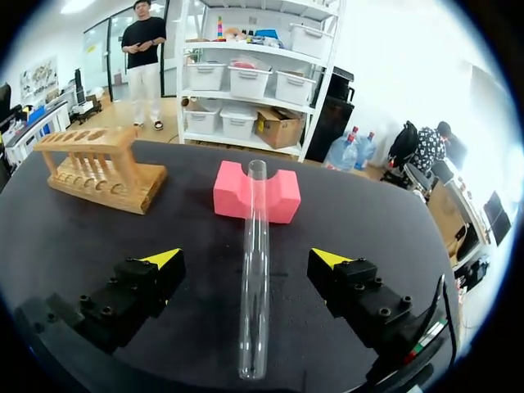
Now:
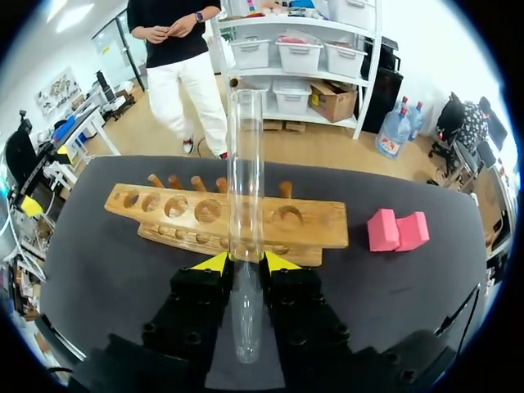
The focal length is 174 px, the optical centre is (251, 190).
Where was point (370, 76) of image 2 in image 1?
[317, 104]
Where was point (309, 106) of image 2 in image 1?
[254, 132]
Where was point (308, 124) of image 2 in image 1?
[251, 150]
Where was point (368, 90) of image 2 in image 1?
[314, 118]
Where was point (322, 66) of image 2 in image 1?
[269, 92]
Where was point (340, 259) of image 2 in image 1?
[170, 213]
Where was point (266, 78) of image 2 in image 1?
[217, 101]
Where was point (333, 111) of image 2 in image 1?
[276, 137]
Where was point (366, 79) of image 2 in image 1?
[313, 106]
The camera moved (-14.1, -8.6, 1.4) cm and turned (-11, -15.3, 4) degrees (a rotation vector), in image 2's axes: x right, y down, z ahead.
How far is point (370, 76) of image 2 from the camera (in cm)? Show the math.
Same point in image 1: (317, 104)
Lens distortion: too large to triangulate
Depth by eye: about 83.0 cm
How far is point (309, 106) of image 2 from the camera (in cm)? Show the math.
Same point in image 1: (254, 132)
Lens distortion: too large to triangulate
Depth by eye: about 135.2 cm
